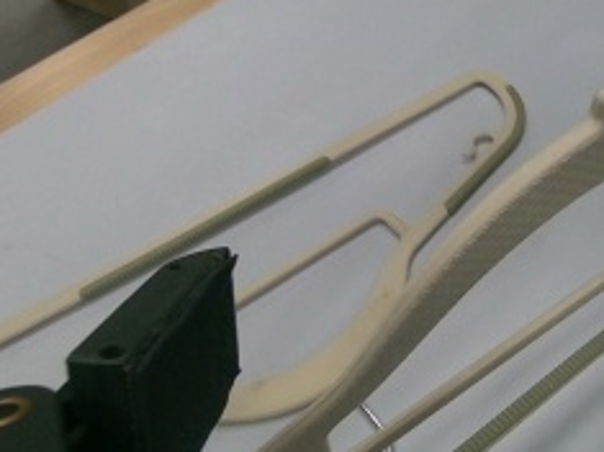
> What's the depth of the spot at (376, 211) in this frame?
29.6 centimetres
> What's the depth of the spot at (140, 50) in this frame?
45.0 centimetres
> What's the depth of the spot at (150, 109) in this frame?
39.4 centimetres
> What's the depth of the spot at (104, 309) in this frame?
28.5 centimetres
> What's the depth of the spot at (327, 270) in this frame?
27.9 centimetres
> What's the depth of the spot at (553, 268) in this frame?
25.7 centimetres
